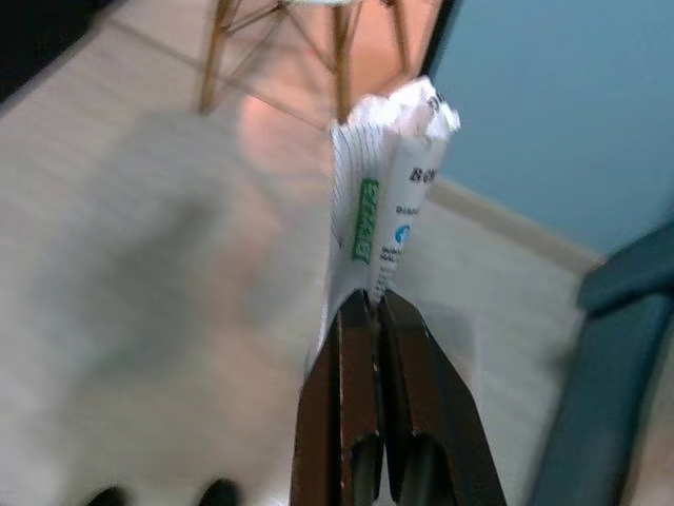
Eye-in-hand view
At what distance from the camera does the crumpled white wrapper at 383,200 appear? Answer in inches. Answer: around 3.5 in
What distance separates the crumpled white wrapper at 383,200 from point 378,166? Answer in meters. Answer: around 0.007 m
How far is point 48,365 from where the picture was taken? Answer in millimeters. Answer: around 759 mm
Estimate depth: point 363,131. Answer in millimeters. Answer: around 86 mm
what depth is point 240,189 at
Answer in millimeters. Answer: around 862 mm
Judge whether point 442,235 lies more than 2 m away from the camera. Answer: no
